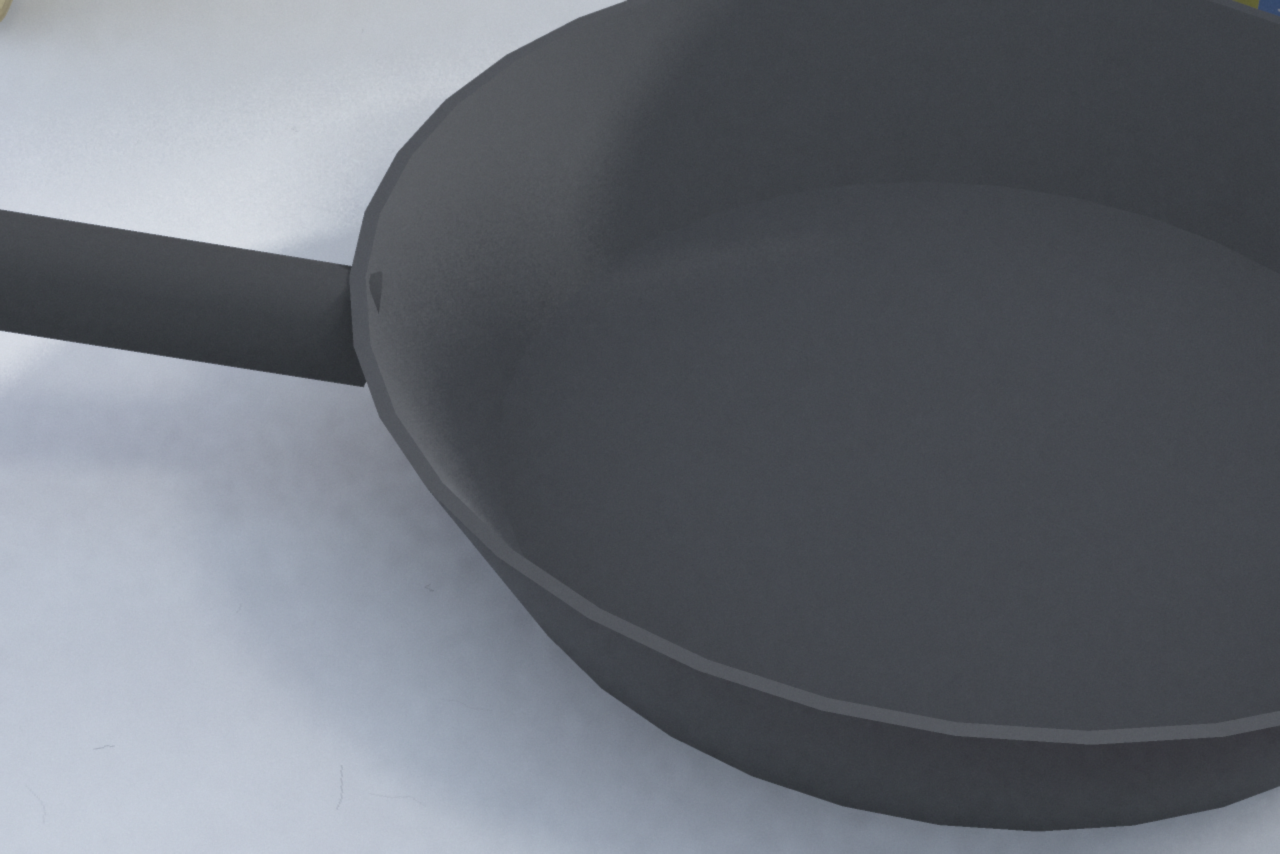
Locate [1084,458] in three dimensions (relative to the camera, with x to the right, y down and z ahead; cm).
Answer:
(8.6, 0.6, 57.7)

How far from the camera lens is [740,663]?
529 millimetres

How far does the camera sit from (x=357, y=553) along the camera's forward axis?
21.86 inches

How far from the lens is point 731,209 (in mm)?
639

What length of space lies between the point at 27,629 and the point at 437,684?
7.5 centimetres

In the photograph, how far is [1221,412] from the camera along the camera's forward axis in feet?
1.934

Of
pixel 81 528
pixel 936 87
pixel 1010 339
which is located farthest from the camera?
pixel 936 87

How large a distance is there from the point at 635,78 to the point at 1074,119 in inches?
3.82

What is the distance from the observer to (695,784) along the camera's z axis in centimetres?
51.2

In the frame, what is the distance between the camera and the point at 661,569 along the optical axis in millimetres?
548

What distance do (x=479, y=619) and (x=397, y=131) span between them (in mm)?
162

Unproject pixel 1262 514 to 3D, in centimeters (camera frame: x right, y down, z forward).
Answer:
(11.8, 1.7, 56.6)

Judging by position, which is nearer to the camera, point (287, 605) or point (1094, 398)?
point (287, 605)

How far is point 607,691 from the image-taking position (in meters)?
0.527

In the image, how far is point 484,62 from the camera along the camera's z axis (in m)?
0.689

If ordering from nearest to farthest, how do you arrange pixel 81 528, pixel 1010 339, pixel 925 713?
pixel 925 713 < pixel 81 528 < pixel 1010 339

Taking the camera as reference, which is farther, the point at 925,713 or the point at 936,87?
the point at 936,87

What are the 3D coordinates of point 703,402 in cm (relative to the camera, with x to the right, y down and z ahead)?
(1.3, -0.5, 58.7)

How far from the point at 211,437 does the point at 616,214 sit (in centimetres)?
10.1

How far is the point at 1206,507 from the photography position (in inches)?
22.31

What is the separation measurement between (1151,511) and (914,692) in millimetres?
70

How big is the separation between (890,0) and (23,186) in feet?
0.630
